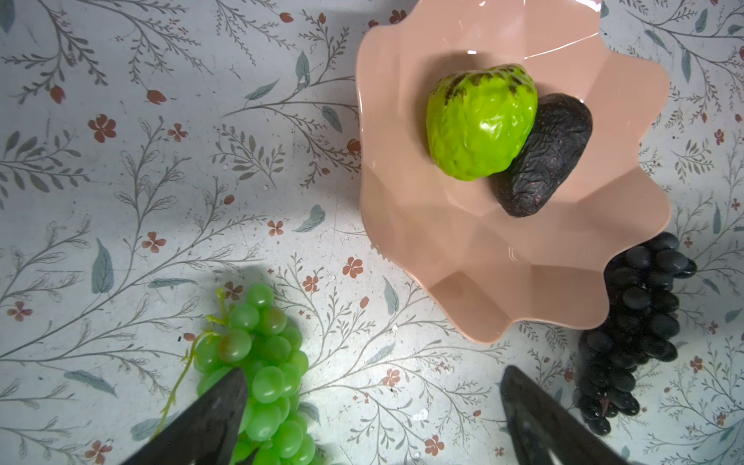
**Picture-wise, does getting the dark avocado to the salmon-pink fruit bowl @ (502, 270) require moving it down or up?**
down

**Which way — right or left — should the gripper move to back off from the bumpy lime-green fruit @ (481, 109)?**
left

**The bumpy lime-green fruit @ (481, 109) doesn't move. Which direction in the frame, up or down, does the salmon-pink fruit bowl @ (502, 270) have to travel to reach it?**
up

**Moving forward 20 centimeters, would the gripper's fingertips go farther than the salmon-pink fruit bowl @ (502, 270)?**
yes

**Which direction, right or left, takes the gripper farther from the salmon-pink fruit bowl @ (502, 270)?**
left

**Toward which side of the photo does the dark avocado have to be moved to sit in line with the gripper?**
left

